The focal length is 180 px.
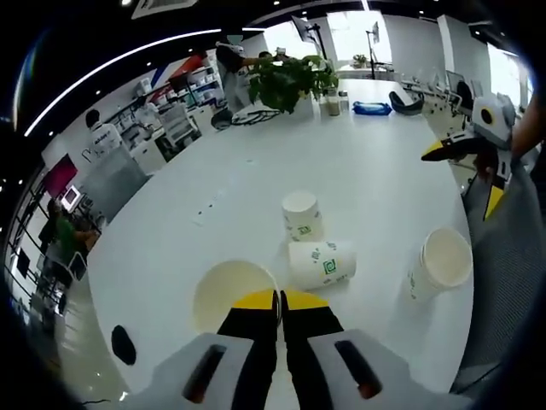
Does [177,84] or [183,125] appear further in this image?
[177,84]

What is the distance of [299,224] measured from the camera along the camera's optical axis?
10.09 inches

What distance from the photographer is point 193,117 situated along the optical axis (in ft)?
8.414

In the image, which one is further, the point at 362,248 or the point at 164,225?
the point at 164,225

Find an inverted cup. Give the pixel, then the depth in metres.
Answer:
[302,215], 0.246 metres

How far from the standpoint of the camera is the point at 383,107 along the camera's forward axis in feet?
1.983

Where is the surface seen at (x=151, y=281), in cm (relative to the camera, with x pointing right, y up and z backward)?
(-29.0, -17.7, -31.4)

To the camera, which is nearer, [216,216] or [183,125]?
[216,216]

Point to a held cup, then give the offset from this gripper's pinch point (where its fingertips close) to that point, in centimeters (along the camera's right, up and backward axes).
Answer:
(232,295), offset (-3.2, -1.9, 0.1)

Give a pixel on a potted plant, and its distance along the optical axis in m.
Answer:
[290,75], 0.554 m

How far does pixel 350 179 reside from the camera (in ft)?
1.258

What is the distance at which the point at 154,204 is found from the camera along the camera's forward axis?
0.555m

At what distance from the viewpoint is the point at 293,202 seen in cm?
25.8

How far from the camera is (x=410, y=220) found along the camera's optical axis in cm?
26.6

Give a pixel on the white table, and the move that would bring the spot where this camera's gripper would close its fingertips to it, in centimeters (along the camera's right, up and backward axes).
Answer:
[375, 154], offset (27.2, 18.8, -30.4)

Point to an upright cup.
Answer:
(438, 263)

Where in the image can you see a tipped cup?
[322, 264]

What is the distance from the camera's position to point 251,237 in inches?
13.44

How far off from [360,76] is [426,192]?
11.061ft

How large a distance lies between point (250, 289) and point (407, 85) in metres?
5.115

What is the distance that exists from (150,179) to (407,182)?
105.4cm

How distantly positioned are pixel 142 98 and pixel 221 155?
399.2 cm

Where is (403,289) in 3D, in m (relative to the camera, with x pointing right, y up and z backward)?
(0.184, -0.123, -0.194)
